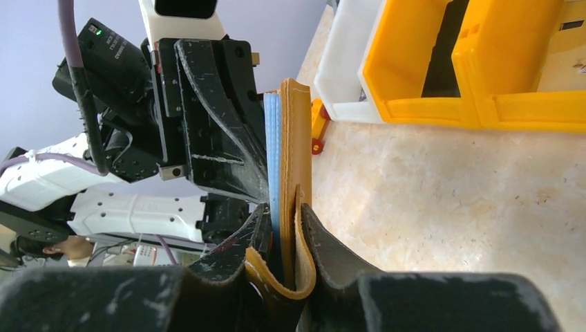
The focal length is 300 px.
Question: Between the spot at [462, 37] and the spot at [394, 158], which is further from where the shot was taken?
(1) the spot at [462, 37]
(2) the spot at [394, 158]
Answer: 2

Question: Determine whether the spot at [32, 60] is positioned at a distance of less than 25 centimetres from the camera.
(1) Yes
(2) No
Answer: 2

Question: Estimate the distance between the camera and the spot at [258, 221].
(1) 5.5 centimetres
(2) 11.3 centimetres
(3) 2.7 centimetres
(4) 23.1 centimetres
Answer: 2

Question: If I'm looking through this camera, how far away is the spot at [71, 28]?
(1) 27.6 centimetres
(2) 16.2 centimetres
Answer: 2

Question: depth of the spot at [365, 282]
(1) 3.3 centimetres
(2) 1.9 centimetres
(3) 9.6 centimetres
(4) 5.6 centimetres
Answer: 1

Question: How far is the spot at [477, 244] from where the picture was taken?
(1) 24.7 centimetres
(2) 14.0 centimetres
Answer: 1

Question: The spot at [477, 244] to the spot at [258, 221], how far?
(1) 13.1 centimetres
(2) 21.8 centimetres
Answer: 2

